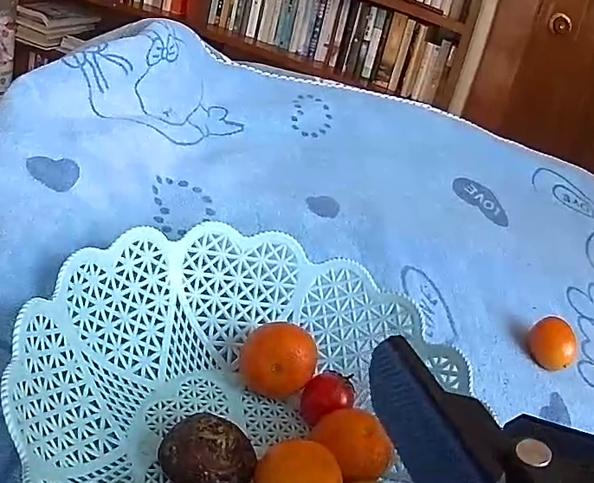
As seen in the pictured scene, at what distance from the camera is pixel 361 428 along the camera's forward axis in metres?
0.233

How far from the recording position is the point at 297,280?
0.987 ft

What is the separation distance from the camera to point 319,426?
23.7 cm

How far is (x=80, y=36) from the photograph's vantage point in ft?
5.924

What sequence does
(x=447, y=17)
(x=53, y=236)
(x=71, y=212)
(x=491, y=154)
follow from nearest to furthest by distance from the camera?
(x=53, y=236) → (x=71, y=212) → (x=491, y=154) → (x=447, y=17)

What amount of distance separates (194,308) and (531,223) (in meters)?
0.419

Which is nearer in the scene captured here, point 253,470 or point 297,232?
point 253,470

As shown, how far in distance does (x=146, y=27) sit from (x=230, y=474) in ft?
1.245

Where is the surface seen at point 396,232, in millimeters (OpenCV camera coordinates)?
(84, -7, 444)

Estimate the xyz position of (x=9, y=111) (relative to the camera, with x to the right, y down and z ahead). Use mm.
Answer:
(-188, -86, 308)

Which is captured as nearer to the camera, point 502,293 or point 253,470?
point 253,470

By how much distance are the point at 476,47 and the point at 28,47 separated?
1631 millimetres

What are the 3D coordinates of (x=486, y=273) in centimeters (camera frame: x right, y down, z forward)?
(16.4, 2.9, 44.0)

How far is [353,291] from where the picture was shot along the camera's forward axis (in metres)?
0.300

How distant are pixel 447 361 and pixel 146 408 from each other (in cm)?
15.2

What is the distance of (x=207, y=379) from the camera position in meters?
0.267

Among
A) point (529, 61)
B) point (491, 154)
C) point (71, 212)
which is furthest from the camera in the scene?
point (529, 61)

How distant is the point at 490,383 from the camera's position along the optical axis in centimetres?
33.5

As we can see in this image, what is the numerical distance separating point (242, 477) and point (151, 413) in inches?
2.30

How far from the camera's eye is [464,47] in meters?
1.321

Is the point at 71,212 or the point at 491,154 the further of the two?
the point at 491,154

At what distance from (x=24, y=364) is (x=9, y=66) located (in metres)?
2.092

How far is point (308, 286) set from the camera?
0.987ft
